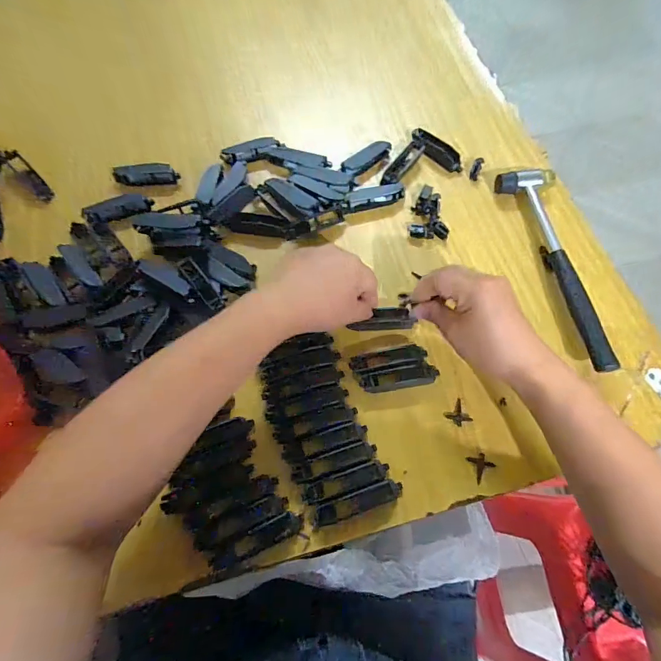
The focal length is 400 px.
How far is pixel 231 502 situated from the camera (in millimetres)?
339

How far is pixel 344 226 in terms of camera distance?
45.2 centimetres

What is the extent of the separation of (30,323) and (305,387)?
26.4cm

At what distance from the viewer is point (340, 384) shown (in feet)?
1.23

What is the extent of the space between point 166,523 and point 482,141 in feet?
1.79

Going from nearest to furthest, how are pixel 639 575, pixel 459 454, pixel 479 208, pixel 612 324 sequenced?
pixel 639 575
pixel 459 454
pixel 612 324
pixel 479 208

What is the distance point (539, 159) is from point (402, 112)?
180 millimetres

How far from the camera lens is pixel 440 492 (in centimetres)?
34.4

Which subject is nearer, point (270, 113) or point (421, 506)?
point (421, 506)

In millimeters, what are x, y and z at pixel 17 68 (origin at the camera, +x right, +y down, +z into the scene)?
(-366, -307, 471)

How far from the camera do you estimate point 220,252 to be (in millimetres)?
415

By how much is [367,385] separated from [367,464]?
0.07 metres

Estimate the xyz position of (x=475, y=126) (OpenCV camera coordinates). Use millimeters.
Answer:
(188, -265, 520)

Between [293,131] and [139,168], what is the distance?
0.622 feet

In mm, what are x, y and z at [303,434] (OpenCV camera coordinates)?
(-24, 92, 356)

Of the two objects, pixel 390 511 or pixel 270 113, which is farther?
pixel 270 113

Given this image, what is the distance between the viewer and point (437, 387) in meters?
0.38

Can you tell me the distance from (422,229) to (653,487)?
299 millimetres

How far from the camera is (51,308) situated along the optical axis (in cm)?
38.4

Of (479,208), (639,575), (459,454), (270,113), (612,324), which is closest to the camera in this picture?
(639,575)

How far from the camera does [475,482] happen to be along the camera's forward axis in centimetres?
34.5

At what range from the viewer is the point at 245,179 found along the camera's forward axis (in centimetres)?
46.6
